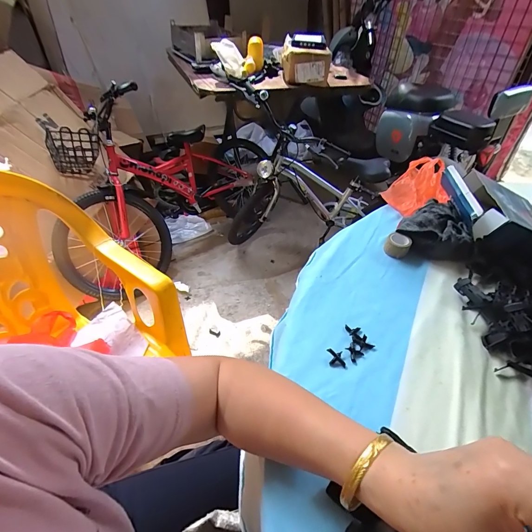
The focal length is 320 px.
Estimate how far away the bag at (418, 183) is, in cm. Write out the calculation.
Edges: (379, 194), (443, 171)
Real size ≈ 13.2 cm
Size in pixels = sqrt((443 - 379)^2 + (194 - 171)^2) = 68 px
Depth = focal length * real size / size in pixels = 320 * 13.2 / 68 = 62.1 cm
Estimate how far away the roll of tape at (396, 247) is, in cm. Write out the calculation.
Edges: (385, 240), (408, 251)
Real size ≈ 4.2 cm
Size in pixels = sqrt((408 - 385)^2 + (251 - 240)^2) = 25 px
Depth = focal length * real size / size in pixels = 320 * 4.2 / 25 = 53.8 cm
